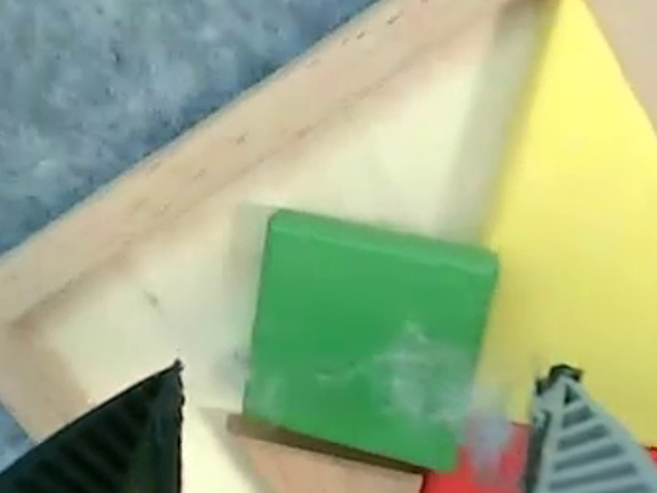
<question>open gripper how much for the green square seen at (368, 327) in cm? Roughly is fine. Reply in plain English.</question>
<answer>The green square seen at (368, 327) has a width of 3 centimeters.</answer>
